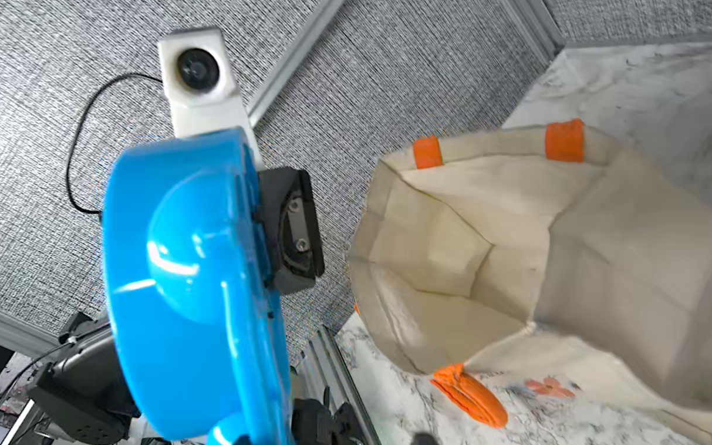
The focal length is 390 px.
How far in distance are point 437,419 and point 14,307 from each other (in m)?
0.79

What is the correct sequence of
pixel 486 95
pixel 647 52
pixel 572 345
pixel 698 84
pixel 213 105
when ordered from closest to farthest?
1. pixel 213 105
2. pixel 572 345
3. pixel 698 84
4. pixel 647 52
5. pixel 486 95

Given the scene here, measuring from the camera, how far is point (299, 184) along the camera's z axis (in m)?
0.22

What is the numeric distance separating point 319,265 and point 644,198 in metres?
0.23

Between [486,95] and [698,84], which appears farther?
[486,95]

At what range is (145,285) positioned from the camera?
9.7 cm

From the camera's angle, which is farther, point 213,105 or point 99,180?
point 99,180

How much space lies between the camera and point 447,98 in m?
0.84

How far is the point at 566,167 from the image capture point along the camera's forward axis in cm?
34.0

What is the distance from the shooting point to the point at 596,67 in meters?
0.72

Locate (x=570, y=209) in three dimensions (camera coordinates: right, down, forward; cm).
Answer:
(14.6, -0.8, 27.7)

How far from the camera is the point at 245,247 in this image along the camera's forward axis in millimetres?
98

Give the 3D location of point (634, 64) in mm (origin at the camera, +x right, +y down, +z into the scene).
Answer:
(442, -233, 659)

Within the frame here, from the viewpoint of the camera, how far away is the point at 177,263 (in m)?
0.09

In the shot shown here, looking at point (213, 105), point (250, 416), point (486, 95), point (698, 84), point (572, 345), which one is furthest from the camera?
point (486, 95)

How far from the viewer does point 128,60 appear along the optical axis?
0.67 meters

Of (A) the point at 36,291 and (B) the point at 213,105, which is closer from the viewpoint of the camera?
(B) the point at 213,105

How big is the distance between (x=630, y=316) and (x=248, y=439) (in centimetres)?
31.4

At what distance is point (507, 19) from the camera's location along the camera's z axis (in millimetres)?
822

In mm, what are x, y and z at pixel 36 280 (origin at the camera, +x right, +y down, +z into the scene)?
(-604, 103, 709)

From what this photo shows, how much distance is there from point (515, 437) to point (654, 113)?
1.506 feet

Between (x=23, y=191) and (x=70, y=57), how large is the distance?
233 mm
